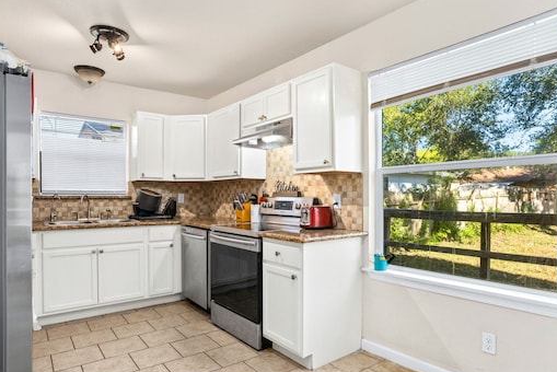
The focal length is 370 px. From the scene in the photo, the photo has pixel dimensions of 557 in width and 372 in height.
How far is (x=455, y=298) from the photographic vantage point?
2.24 m

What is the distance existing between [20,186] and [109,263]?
216cm

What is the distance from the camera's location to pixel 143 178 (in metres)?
4.34

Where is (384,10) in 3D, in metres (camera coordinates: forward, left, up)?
(2.64, -0.76, 1.25)

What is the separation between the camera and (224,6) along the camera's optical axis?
103 inches

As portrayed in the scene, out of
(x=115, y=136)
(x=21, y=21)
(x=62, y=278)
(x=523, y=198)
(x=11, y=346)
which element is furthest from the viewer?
(x=115, y=136)

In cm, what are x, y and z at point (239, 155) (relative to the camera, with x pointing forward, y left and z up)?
(387, 41, 31)

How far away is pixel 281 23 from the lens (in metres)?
2.85

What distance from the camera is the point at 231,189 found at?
457 centimetres

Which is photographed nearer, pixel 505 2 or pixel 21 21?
pixel 505 2

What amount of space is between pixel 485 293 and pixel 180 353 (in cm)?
215

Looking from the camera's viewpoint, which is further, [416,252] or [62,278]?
[62,278]

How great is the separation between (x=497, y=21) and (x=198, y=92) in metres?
3.51

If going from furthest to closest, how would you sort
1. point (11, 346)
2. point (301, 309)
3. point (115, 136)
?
point (115, 136)
point (301, 309)
point (11, 346)

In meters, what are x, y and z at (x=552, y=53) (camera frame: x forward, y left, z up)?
(1.92, -1.44, 0.70)

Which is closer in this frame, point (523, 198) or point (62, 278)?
point (523, 198)

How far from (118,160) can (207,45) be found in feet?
6.35

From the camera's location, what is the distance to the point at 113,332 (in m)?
3.22

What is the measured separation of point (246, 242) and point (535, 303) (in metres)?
1.92

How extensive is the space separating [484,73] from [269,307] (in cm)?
212

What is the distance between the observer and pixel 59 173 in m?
4.08

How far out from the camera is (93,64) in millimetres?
3783

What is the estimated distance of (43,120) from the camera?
401 centimetres
